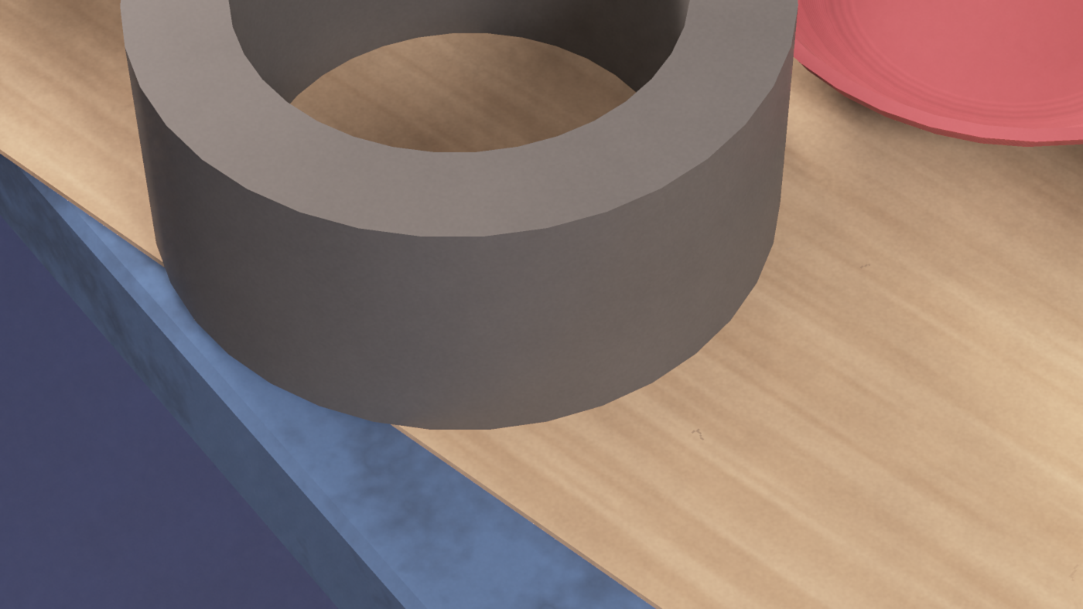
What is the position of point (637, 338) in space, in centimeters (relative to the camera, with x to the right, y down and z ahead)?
(1.6, 0.5, 46.7)

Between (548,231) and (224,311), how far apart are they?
0.066 m

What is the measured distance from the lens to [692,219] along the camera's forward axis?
0.454m

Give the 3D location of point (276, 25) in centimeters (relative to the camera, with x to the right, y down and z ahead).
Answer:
(-4.7, -4.9, 50.4)

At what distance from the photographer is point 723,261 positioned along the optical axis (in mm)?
472

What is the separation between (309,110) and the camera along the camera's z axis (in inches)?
20.45

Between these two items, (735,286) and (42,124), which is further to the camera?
(42,124)

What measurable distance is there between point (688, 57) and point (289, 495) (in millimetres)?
98

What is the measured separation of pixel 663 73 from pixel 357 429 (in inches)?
3.07

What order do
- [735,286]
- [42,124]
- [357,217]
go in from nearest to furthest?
[357,217] < [735,286] < [42,124]

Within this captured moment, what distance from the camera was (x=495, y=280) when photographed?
444 mm

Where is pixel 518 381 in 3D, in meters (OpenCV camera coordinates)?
(-0.004, 0.012, 0.464)

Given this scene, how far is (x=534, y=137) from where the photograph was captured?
0.515 meters

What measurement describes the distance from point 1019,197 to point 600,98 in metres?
0.078

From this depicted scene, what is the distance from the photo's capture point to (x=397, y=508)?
0.463m

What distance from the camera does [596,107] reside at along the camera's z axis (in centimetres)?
52.0

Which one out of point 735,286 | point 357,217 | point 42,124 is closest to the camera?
point 357,217

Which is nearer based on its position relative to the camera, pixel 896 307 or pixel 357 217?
pixel 357 217

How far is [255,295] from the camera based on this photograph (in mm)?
462

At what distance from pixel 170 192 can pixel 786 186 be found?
0.112 meters

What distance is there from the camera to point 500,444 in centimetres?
47.0

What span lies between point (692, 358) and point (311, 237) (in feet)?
0.247

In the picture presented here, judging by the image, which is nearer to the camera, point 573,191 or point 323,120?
point 573,191
